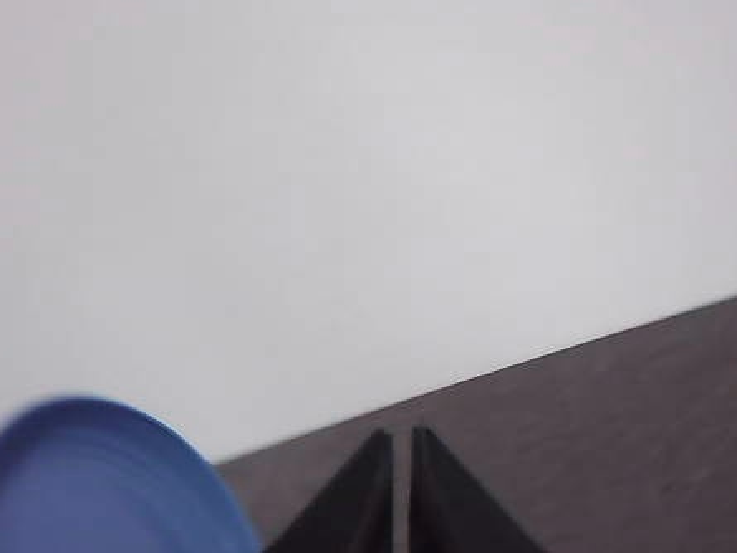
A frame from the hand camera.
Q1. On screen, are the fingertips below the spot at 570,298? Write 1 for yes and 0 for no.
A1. 1

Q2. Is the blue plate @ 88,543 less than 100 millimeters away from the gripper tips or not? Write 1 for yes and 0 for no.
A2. 0

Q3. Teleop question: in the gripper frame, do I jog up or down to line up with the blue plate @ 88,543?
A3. down

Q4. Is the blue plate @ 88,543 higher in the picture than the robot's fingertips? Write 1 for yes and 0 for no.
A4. 0

